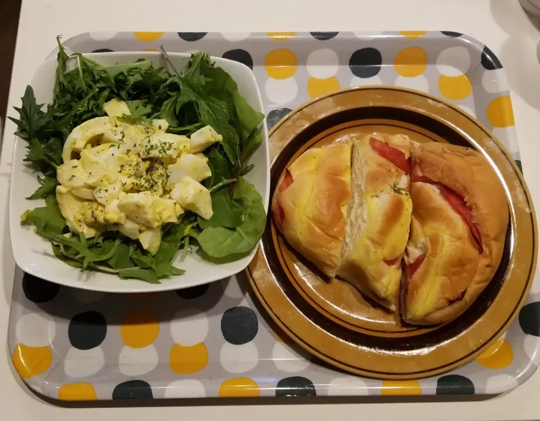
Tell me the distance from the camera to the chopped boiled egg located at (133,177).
42.3cm
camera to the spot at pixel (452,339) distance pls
44.9cm
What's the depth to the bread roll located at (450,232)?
43.8cm
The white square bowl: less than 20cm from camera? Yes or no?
No
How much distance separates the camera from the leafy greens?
45.2cm
